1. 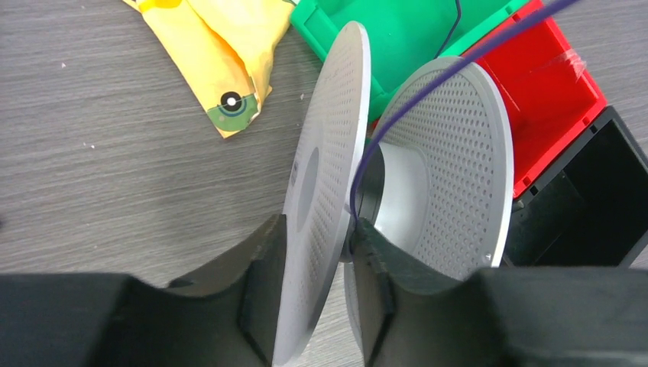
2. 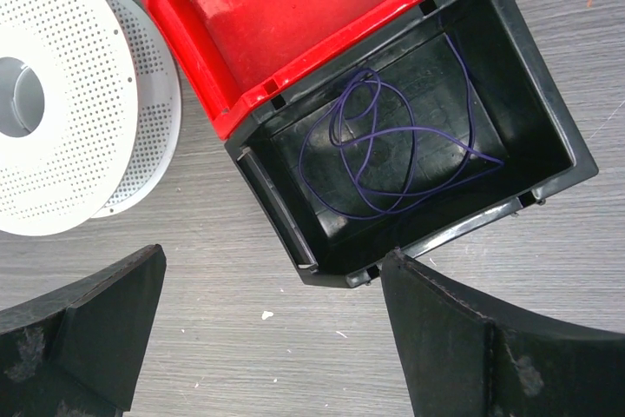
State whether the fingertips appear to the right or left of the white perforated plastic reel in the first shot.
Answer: left
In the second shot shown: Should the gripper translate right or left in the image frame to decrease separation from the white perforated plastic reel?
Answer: left
